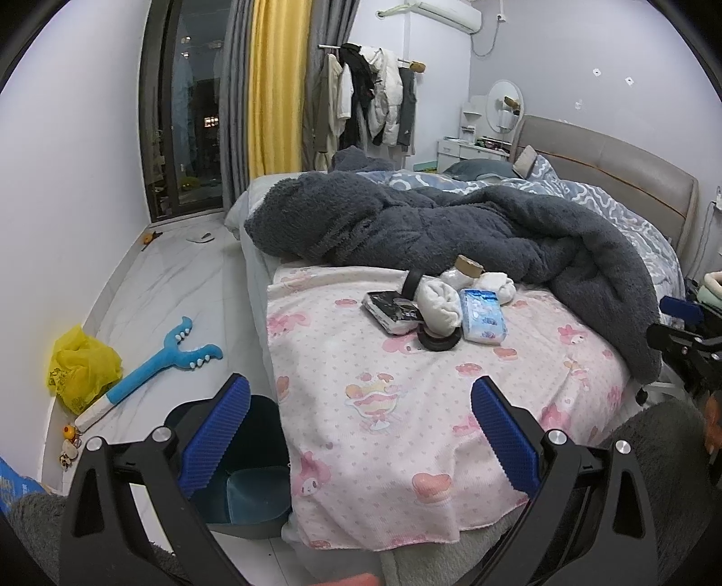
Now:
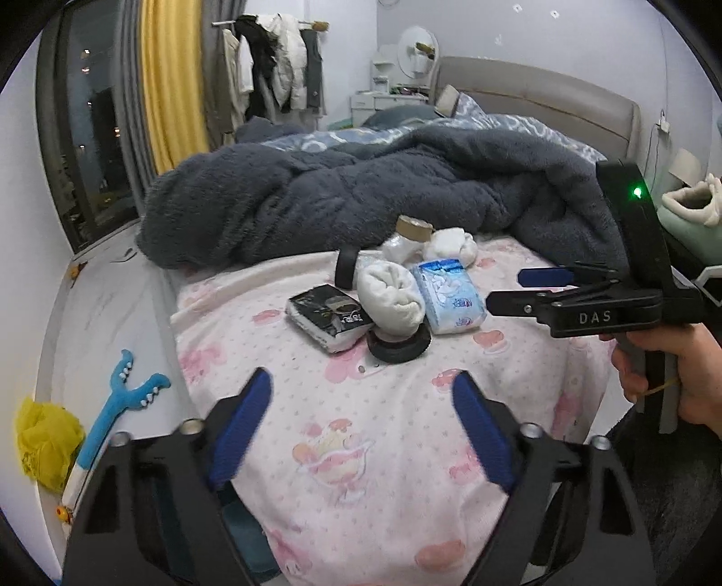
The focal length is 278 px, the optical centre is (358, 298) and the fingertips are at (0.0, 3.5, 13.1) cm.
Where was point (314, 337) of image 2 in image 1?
[380, 321]
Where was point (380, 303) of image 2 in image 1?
[431, 306]
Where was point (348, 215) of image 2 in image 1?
[421, 246]
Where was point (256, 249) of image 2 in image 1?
[346, 255]
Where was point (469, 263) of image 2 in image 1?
[506, 302]
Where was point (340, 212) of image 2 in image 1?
[415, 243]
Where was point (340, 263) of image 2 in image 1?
[408, 280]
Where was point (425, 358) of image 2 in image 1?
[454, 351]
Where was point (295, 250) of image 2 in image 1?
[375, 263]
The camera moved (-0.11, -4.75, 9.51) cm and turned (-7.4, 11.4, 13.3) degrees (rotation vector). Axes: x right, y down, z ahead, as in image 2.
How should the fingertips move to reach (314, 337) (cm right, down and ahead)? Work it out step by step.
Match in image 1: (380, 321)
Lens distortion: small
Corrected for the turn = (380, 321) rotated by (7.4, -11.4, -13.3) degrees = (325, 286)
Disparity in y = 286 - 337 = -51 px
Pixels from centre = 286 - 298 = -12 px
Depth = (focal length × move down - pixels from centre × move ahead) / disparity = (278 × (-4.75) - (-12) × 9.51) / (-51) = (-1320.5 - (-114.12)) / (-51) = -1206.38 / (-51) = 23.7 cm
Right of the camera = (x - centre x) × depth / focal length = (314 - 358) × 23.7 / 278 = -3.8 cm
Down from the camera = (y - centre y) × depth / focal length = (337 - 298) × 23.7 / 278 = 3.3 cm
Offset = (right, down, depth) - fingertips = (-3.8, 3.3, 23.7) - (0.0, 3.5, 13.1) = (-3.8, -0.2, 10.6) cm
Between the fingers? no
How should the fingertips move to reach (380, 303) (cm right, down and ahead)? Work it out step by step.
Match in image 1: (431, 306)
Lens distortion: small
Corrected for the turn = (431, 306) rotated by (7.4, -11.4, -13.3) degrees = (371, 260)
Disparity in y = 260 - 303 = -43 px
Pixels from centre = 260 - 298 = -38 px
Depth = (focal length × move down - pixels from centre × move ahead) / disparity = (278 × (-4.75) - (-38) × 9.51) / (-43) = (-1320.5 - (-361.38)) / (-43) = -959.12 / (-43) = 22.3 cm
Right of the camera = (x - centre x) × depth / focal length = (380 - 358) × 22.3 / 278 = 1.8 cm
Down from the camera = (y - centre y) × depth / focal length = (303 - 298) × 22.3 / 278 = 0.4 cm
Offset = (right, down, depth) - fingertips = (1.8, 0.4, 22.3) - (0.0, 3.5, 13.1) = (1.8, -3.1, 9.2) cm
Between the fingers? no
